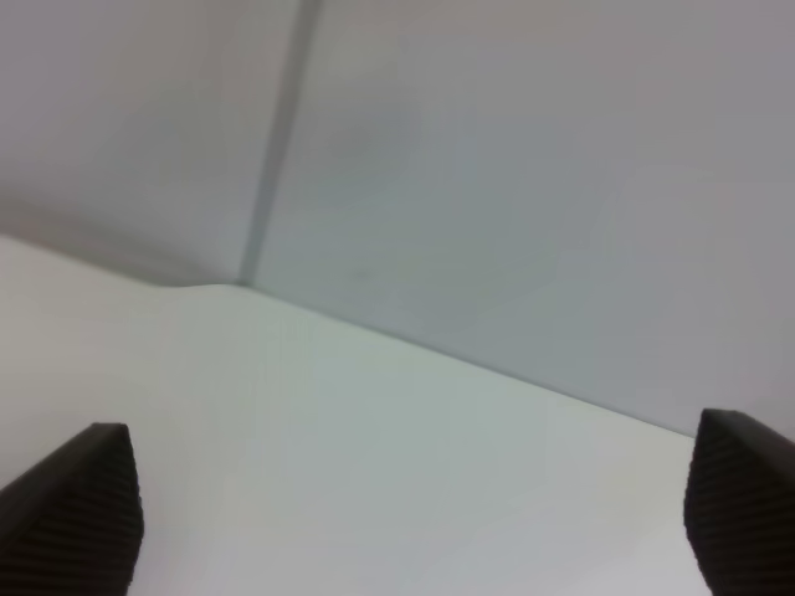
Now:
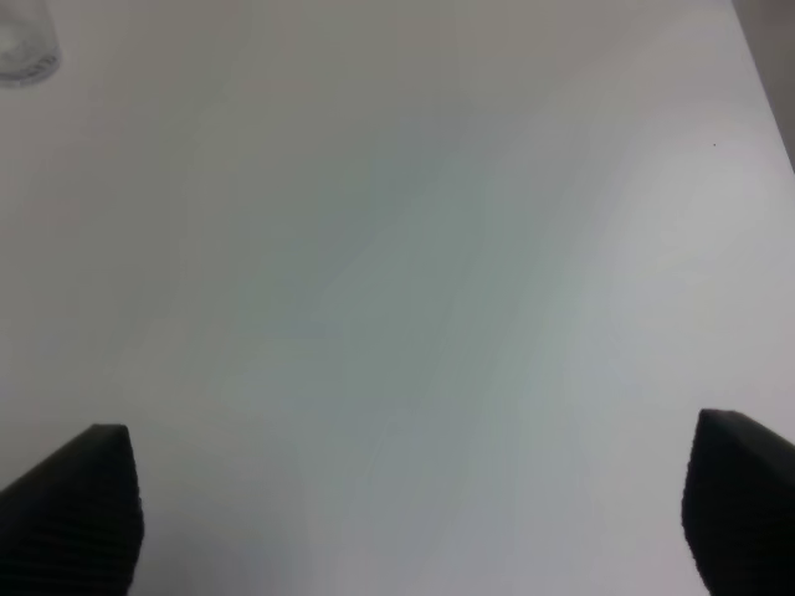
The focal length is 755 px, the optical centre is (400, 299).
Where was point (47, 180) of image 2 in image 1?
out of view
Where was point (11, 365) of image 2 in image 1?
out of view
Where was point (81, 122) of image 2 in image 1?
out of view
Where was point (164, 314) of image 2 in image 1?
out of view
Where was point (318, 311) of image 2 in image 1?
out of view
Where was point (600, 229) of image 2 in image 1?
out of view
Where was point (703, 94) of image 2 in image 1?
out of view
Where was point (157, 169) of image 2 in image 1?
out of view
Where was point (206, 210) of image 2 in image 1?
out of view
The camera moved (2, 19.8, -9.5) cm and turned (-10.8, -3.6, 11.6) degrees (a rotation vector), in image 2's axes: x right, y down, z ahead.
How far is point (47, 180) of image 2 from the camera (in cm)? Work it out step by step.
Same point in image 1: out of view, so can't triangulate
Depth ~ 37.7 cm
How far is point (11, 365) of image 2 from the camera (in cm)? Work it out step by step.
Same point in image 1: out of view, so can't triangulate
Depth ~ 32.6 cm
